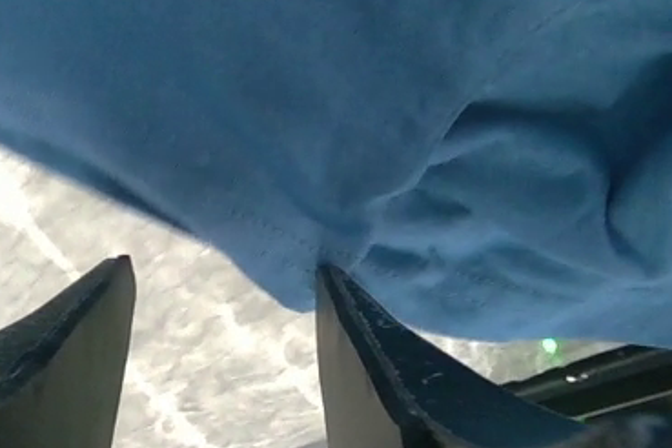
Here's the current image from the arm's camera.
[INFO] the t-shirt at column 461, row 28 left-right relation to gripper: right
[INFO] fingertips to the t-shirt along approach axis (metres): 0.024
